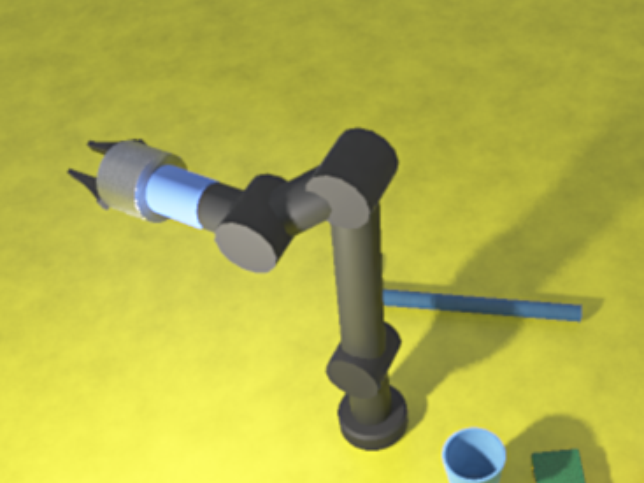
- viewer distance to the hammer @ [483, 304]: 1.5 m
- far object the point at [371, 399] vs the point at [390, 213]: the point at [390, 213]
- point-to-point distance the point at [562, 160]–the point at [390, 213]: 0.3 m
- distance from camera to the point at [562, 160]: 1.7 m
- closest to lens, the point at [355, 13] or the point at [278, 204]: the point at [278, 204]
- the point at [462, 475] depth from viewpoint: 1.3 m
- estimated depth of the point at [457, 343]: 1.5 m
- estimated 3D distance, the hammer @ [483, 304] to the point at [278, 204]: 0.5 m
